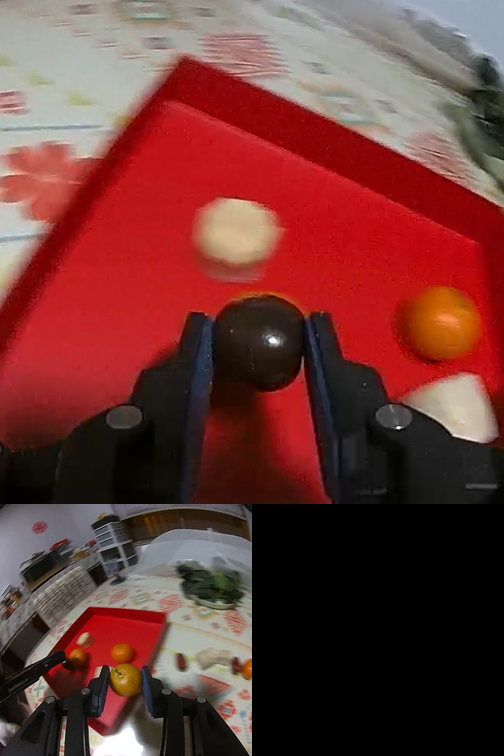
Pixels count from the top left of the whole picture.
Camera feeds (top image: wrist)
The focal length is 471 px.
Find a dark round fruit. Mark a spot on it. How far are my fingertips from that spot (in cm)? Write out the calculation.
Where the fingertips would meet: at (260, 326), depth: about 13.1 cm
Dark round fruit: at (260, 361), depth: about 11.2 cm
Forward = object depth - fingertip depth = 11.2 - 13.1 = -1.9 cm
Right of the fingertips: about 0.0 cm
Down from the fingertips: about 0.4 cm
Straight-line distance = sqrt(forward^2 + right^2 + down^2) = sqrt((-1.9)^2 + 0.0^2 + 0.4^2) = 1.9 cm
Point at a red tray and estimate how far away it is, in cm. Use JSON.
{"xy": [339, 175], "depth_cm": 28.9}
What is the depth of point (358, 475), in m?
0.070
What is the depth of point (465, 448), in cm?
7.0
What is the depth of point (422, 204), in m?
0.292
